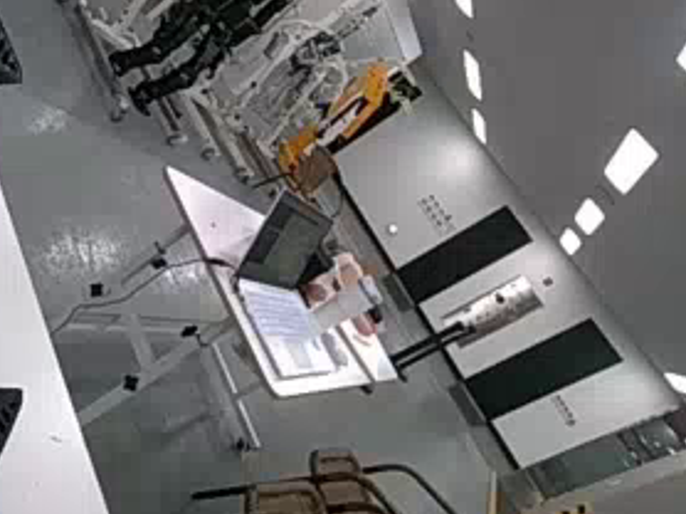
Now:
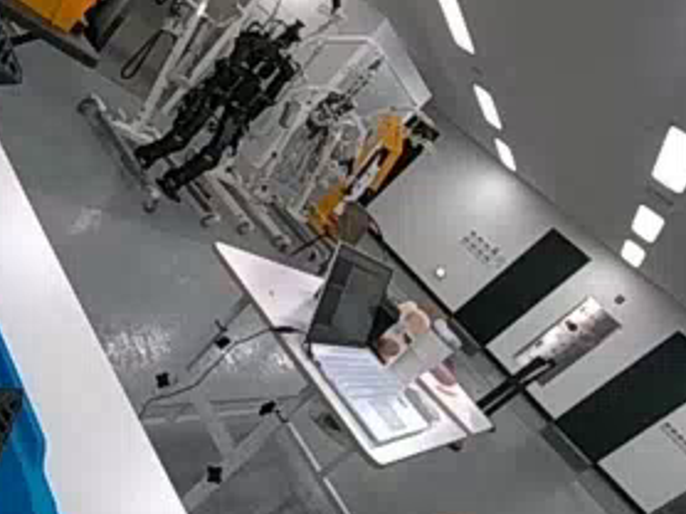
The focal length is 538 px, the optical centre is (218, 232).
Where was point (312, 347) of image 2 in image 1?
[239, 282]
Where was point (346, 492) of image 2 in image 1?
[255, 415]
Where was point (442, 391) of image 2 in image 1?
[358, 340]
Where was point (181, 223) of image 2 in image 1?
[146, 138]
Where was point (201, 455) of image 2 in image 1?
[120, 365]
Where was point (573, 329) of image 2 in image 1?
[500, 302]
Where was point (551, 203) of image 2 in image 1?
[510, 182]
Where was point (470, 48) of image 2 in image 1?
[468, 11]
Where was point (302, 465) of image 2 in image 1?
[220, 386]
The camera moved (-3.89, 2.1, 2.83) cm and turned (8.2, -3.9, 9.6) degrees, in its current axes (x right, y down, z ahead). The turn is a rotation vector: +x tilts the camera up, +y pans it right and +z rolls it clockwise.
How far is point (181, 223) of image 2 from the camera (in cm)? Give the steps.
Same point in image 1: (146, 138)
Lens distortion: small
With the camera's turn undone = (146, 138) rotated by (-8.2, 3.9, -9.6) degrees = (176, 226)
Shift in x = 176 - 181 = -5 px, too small to triangulate
Depth by eye ~ 347.3 cm
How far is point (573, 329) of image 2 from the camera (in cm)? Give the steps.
Same point in image 1: (500, 302)
Lens distortion: small
With the camera's turn undone = (500, 302) rotated by (-8.2, 3.9, -9.6) degrees = (571, 331)
Shift in x = 571 - 573 = -2 px, too small to triangulate
Depth by eye ~ 780.6 cm
